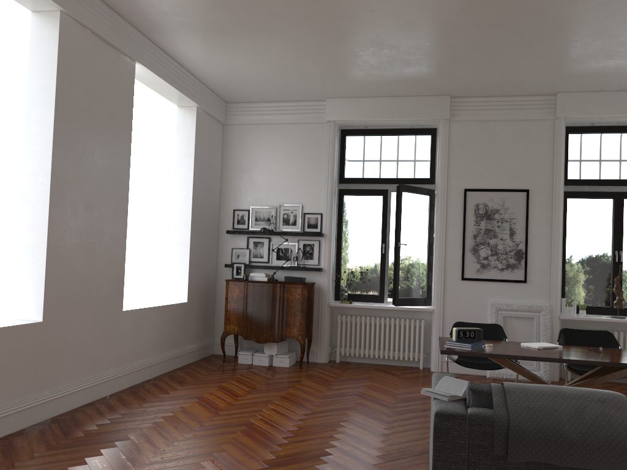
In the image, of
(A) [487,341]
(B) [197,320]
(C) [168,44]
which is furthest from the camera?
(B) [197,320]

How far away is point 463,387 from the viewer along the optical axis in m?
3.52

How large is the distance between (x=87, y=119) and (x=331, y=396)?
152 inches

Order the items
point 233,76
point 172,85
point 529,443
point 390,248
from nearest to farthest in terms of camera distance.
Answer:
point 529,443, point 172,85, point 233,76, point 390,248

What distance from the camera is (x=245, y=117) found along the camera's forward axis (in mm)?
8564

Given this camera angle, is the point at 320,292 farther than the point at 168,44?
Yes

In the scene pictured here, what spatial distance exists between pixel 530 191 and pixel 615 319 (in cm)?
206

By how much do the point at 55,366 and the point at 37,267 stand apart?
92 cm

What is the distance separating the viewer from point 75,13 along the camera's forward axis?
4.98 meters

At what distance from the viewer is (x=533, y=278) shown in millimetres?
7616

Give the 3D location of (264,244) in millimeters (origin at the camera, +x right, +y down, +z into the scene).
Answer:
(-755, -37, 8419)

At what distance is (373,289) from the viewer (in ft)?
27.4

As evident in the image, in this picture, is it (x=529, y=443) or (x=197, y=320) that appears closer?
(x=529, y=443)

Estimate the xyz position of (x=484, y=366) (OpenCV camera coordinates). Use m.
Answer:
(1.91, 1.33, 6.05)

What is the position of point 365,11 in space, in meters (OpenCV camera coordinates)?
(0.52, -2.33, 5.36)

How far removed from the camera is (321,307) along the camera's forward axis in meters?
8.20

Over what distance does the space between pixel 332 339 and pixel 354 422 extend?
11.3 feet

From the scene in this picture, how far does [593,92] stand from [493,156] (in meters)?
1.53

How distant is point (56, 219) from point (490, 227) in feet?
18.4

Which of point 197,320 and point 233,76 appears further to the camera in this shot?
point 197,320

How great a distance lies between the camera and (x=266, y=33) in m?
5.99

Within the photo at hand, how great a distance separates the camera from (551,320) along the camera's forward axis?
7520 mm

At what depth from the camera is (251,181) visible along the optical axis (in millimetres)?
8547
